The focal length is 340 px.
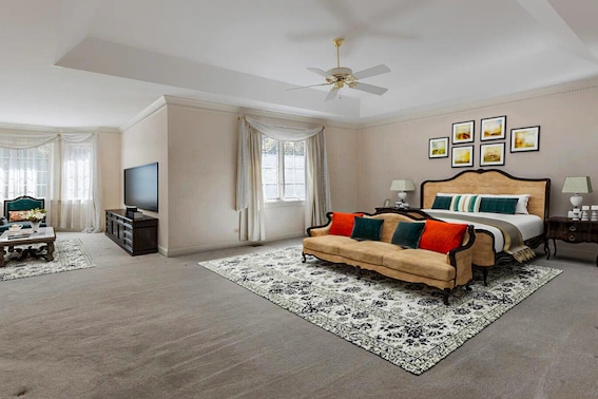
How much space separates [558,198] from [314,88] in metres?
4.48

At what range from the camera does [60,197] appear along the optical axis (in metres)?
8.08

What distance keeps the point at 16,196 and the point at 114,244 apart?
10.4 ft

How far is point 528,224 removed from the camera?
199 inches

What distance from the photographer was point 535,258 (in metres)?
5.47

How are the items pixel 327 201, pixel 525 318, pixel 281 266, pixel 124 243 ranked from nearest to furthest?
pixel 525 318
pixel 281 266
pixel 124 243
pixel 327 201

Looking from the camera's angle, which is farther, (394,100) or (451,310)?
(394,100)

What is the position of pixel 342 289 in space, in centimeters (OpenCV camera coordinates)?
(48, 101, 379)

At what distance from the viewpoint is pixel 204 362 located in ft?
7.55

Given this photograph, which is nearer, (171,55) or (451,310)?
(451,310)

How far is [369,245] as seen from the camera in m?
4.34

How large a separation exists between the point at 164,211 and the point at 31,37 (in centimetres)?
296

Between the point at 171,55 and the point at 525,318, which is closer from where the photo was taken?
the point at 525,318

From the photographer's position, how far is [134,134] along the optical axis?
7.32 meters

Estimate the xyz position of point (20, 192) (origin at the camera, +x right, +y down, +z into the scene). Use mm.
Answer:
(-6536, -160, 7615)

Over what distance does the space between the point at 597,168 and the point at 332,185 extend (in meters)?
4.61

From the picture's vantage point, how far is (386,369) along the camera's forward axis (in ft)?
7.36

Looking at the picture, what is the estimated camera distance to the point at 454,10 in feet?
12.0

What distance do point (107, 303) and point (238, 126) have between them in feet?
12.9

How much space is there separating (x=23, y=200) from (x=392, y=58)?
782 centimetres

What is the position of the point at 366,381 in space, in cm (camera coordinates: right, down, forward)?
(42, 114, 212)

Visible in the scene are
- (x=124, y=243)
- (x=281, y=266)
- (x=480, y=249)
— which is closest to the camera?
(x=480, y=249)

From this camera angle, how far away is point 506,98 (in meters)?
6.00
